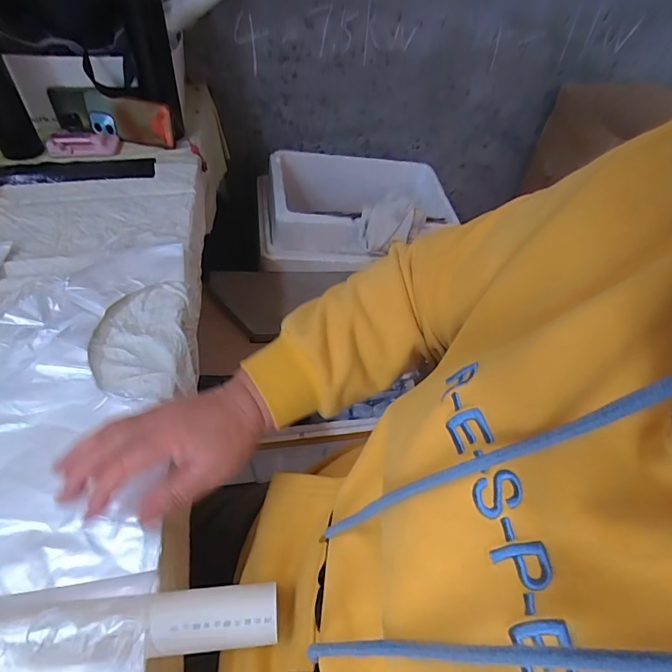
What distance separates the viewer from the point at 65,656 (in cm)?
28.7

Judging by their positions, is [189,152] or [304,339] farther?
[189,152]

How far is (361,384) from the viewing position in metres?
0.385

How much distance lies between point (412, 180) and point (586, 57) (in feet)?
1.559

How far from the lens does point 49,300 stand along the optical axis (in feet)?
1.588

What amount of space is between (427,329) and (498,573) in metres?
0.211

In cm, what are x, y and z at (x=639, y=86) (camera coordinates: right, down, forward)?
(74.7, -61.4, 107.0)

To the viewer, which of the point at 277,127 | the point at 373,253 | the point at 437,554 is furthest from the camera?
the point at 277,127

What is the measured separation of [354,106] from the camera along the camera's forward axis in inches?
43.68

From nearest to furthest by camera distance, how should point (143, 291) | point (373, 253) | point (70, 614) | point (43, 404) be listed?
point (70, 614), point (43, 404), point (143, 291), point (373, 253)

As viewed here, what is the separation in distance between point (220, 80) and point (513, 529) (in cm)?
105.1

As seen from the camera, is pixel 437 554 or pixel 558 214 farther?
pixel 558 214

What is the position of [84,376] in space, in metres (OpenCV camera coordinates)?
(-0.258, 0.042, 0.445)

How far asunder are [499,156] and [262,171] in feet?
2.102

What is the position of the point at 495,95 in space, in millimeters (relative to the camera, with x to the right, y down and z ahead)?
(390, -589, 1065)

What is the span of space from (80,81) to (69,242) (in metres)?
0.303

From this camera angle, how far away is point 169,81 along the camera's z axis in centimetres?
74.5

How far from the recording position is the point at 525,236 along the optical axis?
26.2 centimetres

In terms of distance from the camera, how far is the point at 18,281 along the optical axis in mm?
532

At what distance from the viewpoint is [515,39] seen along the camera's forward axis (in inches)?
38.14

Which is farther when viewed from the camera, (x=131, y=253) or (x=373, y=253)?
(x=373, y=253)

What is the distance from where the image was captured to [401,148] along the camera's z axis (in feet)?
4.039

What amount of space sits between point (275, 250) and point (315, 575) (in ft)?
2.359
